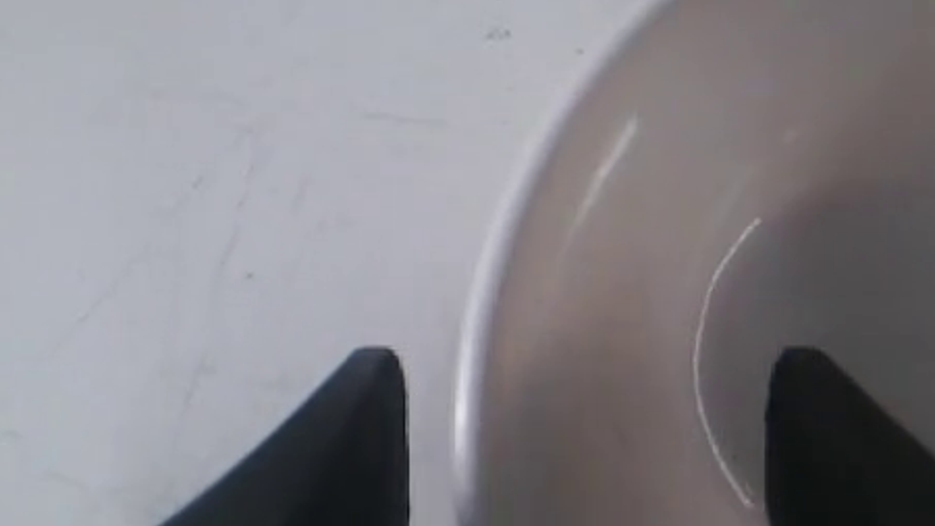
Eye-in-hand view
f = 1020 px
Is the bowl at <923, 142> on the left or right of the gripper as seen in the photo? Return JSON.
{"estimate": "right"}
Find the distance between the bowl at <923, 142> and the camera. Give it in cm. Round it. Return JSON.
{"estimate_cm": 15}
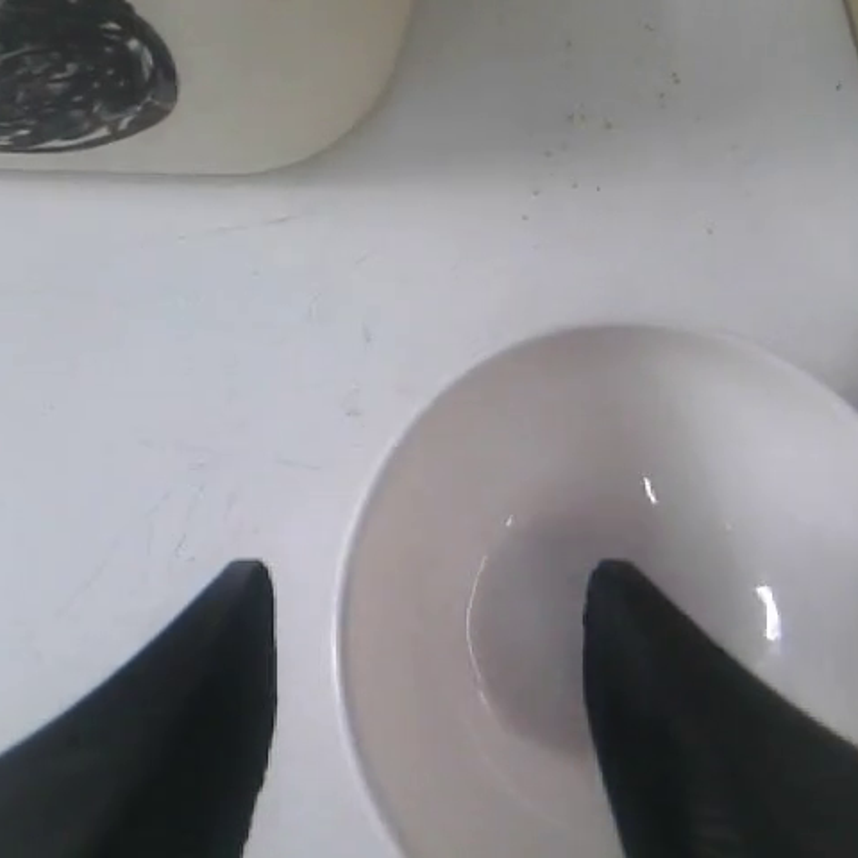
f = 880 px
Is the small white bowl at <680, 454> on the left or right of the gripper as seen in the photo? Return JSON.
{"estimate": "right"}
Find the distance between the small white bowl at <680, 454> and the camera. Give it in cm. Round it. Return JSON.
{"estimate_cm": 20}
